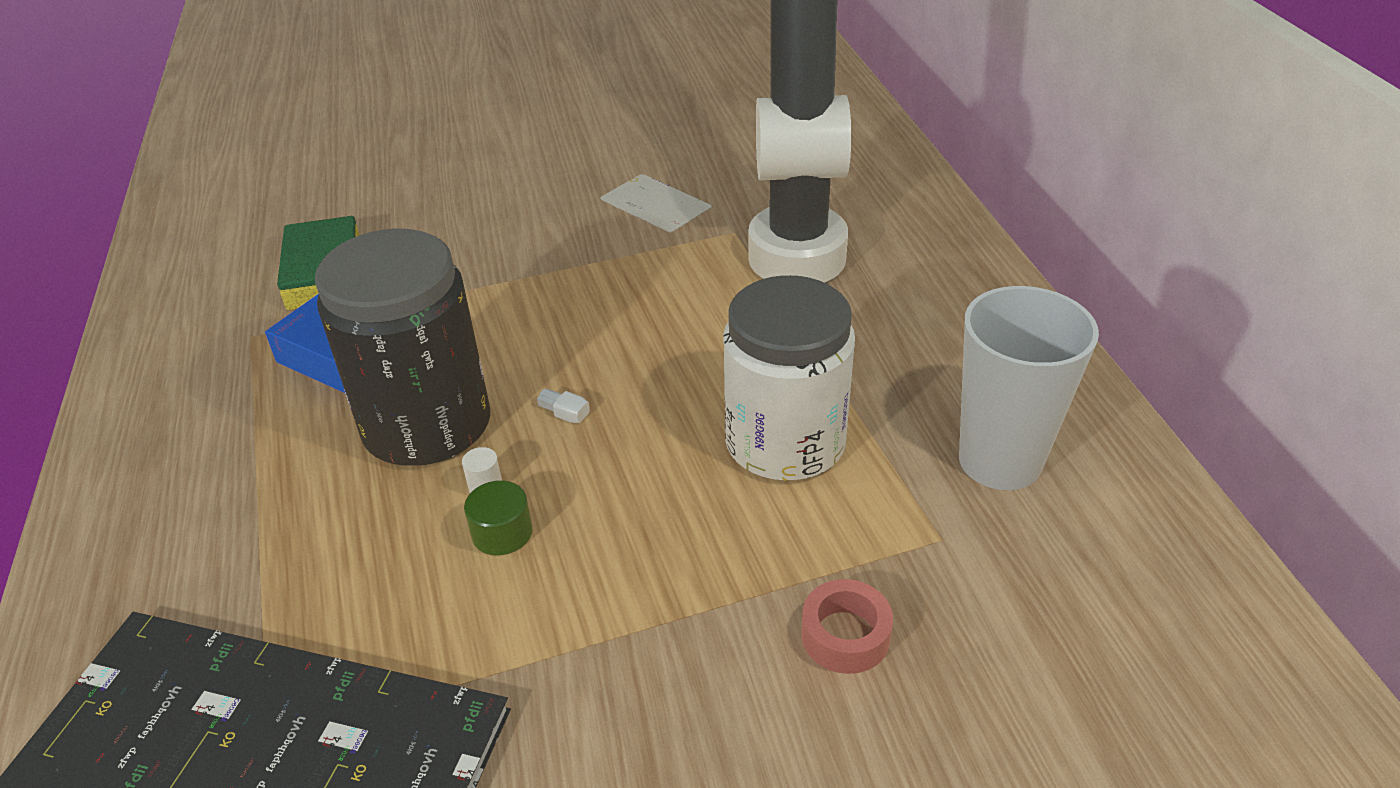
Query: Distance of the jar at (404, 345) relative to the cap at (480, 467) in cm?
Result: 8.9
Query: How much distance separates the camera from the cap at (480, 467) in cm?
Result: 65.9
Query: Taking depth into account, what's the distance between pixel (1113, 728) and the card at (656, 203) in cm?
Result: 56.8
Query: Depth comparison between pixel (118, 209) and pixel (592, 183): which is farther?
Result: pixel (118, 209)
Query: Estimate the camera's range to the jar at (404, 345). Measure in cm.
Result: 62.6
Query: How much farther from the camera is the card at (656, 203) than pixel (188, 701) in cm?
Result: 37.1
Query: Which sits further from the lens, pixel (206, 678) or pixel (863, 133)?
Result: pixel (863, 133)
